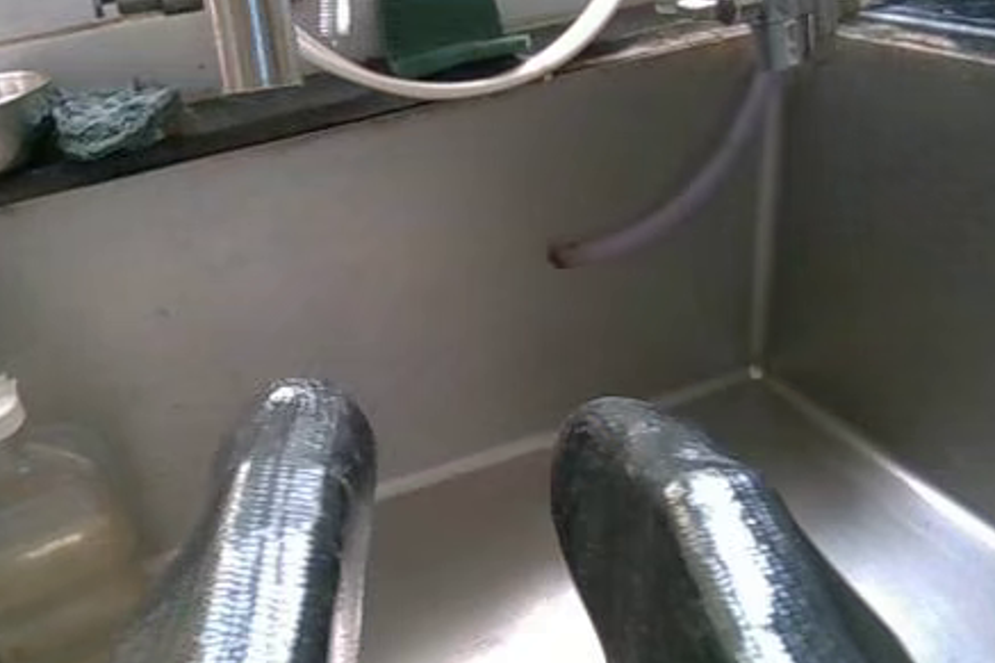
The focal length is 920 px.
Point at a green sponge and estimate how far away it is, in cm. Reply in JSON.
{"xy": [438, 26], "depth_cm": 47.1}
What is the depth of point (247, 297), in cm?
46.3
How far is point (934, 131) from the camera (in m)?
0.416
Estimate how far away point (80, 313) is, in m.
0.437
